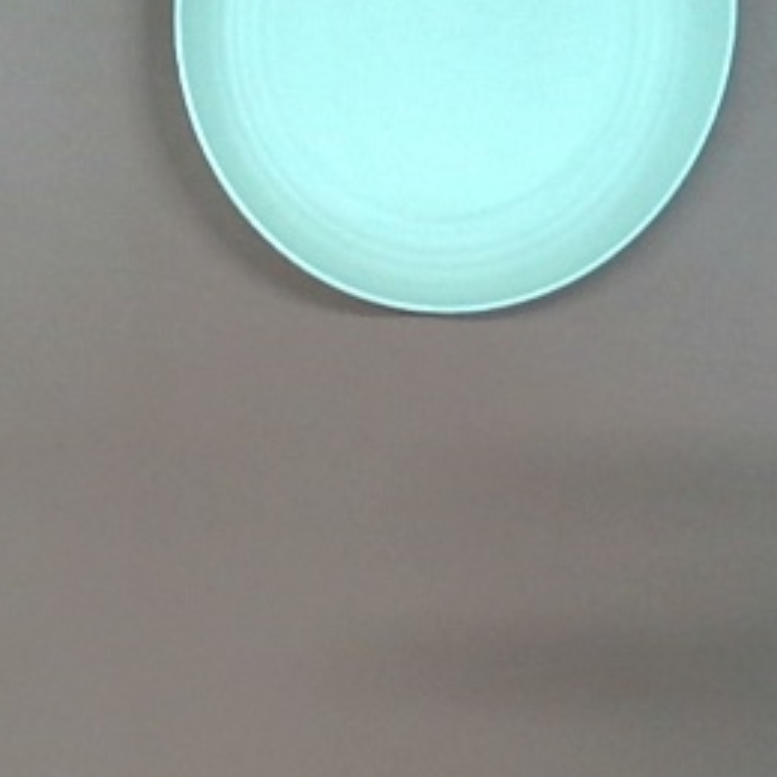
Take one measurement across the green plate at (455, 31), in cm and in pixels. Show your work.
Real span ≈ 22.6 cm
Edge pixels: (180, 67), (727, 67)
Span in pixels = 727 - 180 = 547 px
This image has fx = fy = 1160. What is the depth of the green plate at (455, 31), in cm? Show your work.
Distance from the camera = focal length × real span / span in pixels = 1160 × 22.6 / 547 = 47.9 cm
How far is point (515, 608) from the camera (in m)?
0.558
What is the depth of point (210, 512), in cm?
54.1
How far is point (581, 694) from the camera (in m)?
0.572
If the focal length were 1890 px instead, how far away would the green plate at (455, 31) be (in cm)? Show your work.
Distance from the camera = focal length × real span / span in pixels = 1890 × 22.6 / 547 = 78.1 cm
